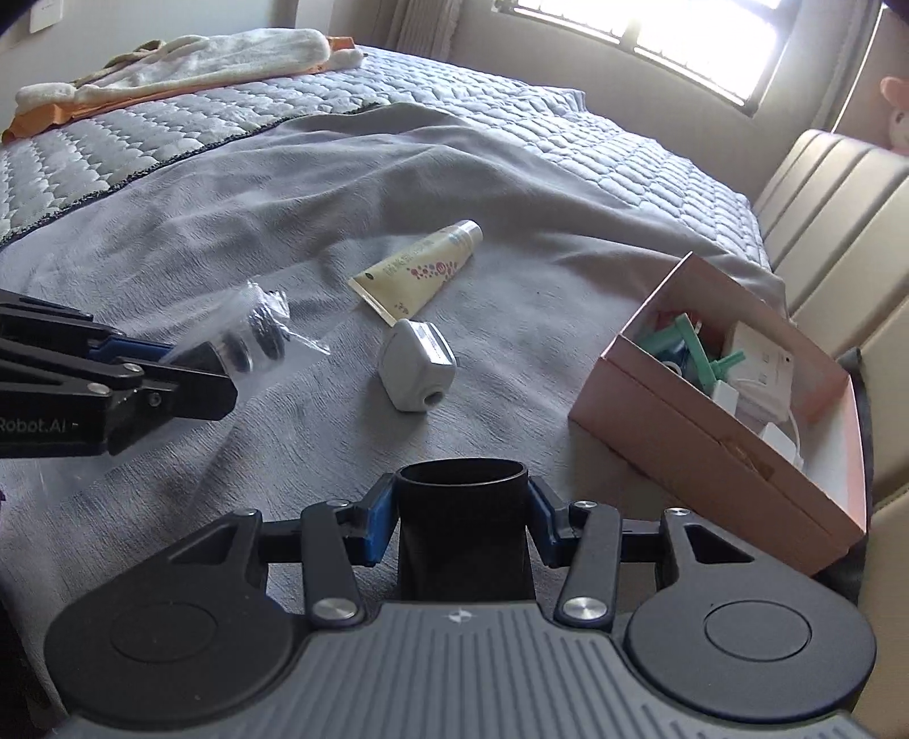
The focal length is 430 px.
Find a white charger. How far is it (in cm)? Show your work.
Position in the image: (418, 364)
Endpoints: (394, 327), (436, 403)
Size in pixels = sqrt((436 - 394)^2 + (403 - 327)^2) = 87 px
Actual size ≈ 4.7 cm
Distance from the camera = focal length * actual size / size in pixels = 430 * 4.7 / 87 = 23.2 cm
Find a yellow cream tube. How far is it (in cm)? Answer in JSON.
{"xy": [418, 270], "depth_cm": 27.9}
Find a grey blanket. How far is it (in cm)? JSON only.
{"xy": [171, 239], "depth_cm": 25.5}
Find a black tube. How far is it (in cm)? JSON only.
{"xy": [462, 523], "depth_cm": 11.0}
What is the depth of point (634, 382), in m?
0.21
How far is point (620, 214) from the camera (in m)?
0.41
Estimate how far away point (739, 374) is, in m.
0.28
